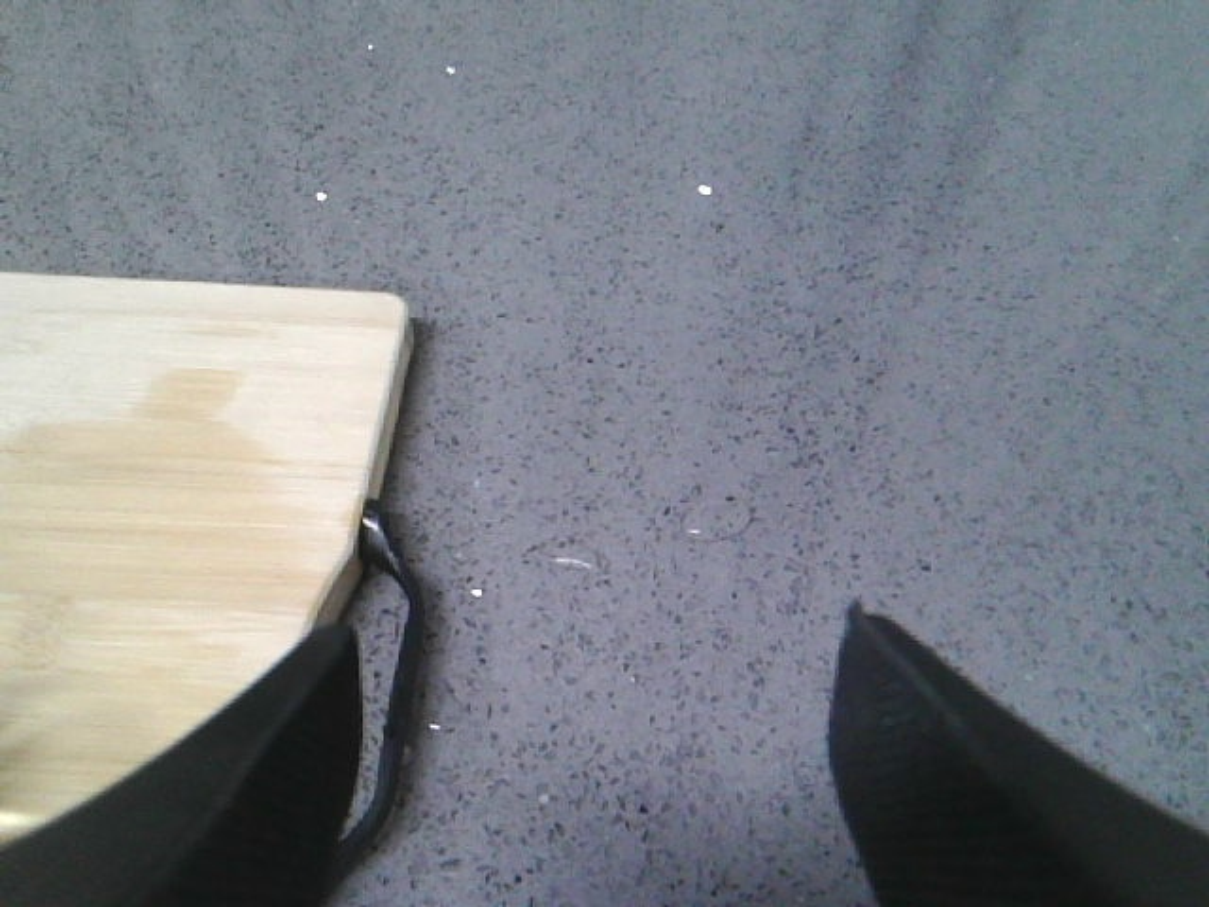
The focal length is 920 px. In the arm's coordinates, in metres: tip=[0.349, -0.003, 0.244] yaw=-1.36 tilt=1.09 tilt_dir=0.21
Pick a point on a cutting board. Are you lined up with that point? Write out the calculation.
Cutting board: at (195, 429)
Going straight down, the gripper lands: below the image
Error right in the image ≈ -0.119 m
Error up in the image ≈ 0.130 m
Image right, in the arm's axes = (cos(yaw), sin(yaw)) = (cos(-1.36), sin(-1.36)) = (0.209, -0.978)
Image up, in the arm's axes = (-sin(yaw), cos(yaw)) = (0.978, 0.209)
Move = error right × image right + error up × image up = -0.119 × (0.209, -0.978) + 0.130 × (0.978, 0.209) = (0.102, 0.144) m
Target = tip + move = (0.349, -0.003) + (0.102, 0.144) = (0.451, 0.141) m
Length of the move = √(0.102² + 0.144²) = 0.176 m
Lined up (within 0.02 m)? 0.176 ≥ 0.02, so no
